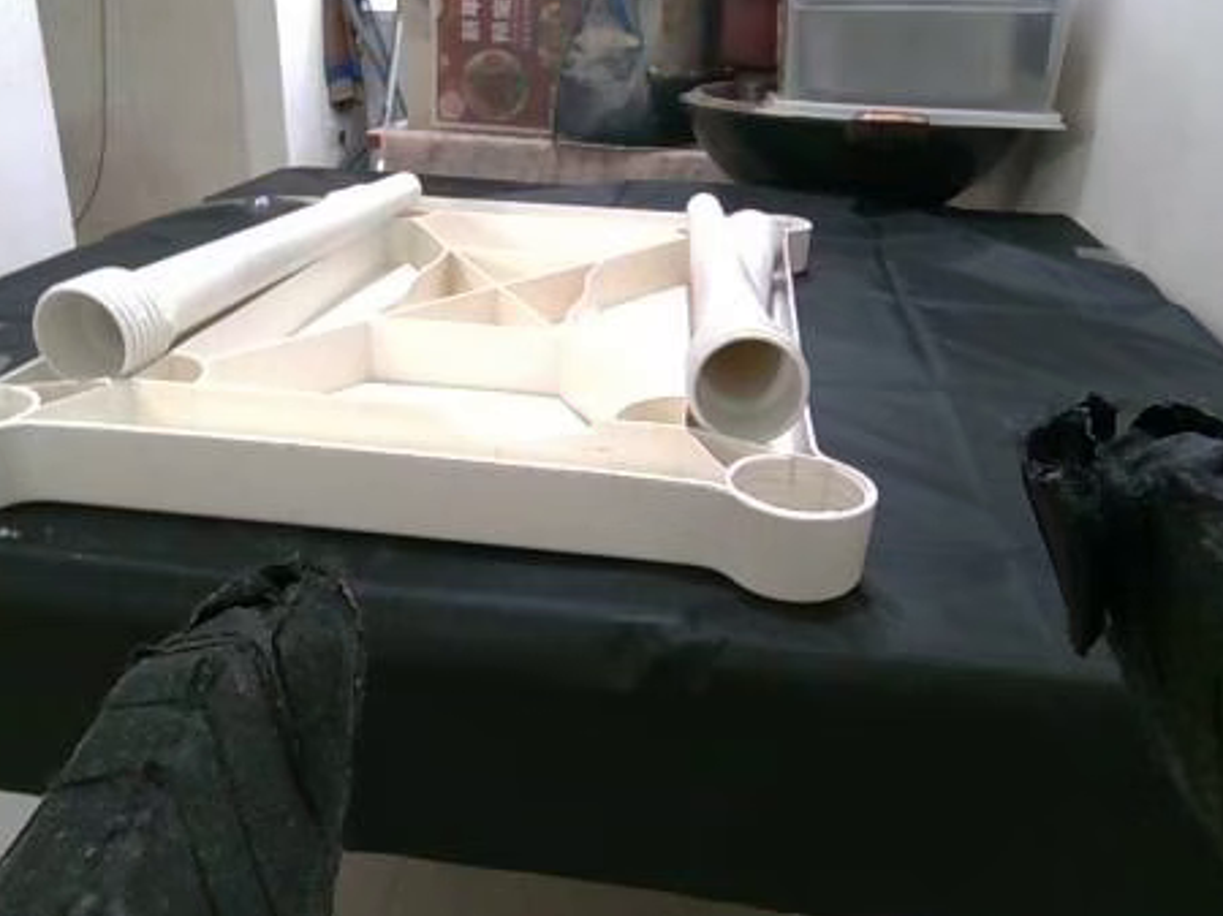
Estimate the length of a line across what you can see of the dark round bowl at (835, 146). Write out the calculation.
True size ≈ 31.1 cm
Endpoints: (693, 126), (986, 168)
Size in pixels = √((986 - 693)² + (168 - 126)²) = 296 px
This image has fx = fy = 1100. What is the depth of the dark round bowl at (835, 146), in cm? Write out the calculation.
Distance from the camera = focal length · true size / size in pixels = 1100 · 31.1 / 296 = 115.6 cm
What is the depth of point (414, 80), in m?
1.509
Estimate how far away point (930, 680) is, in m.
0.348
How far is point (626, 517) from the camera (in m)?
0.394
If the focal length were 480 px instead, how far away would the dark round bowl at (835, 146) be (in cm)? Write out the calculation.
Distance from the camera = focal length · true size / size in pixels = 480 · 31.1 / 296 = 50.4 cm
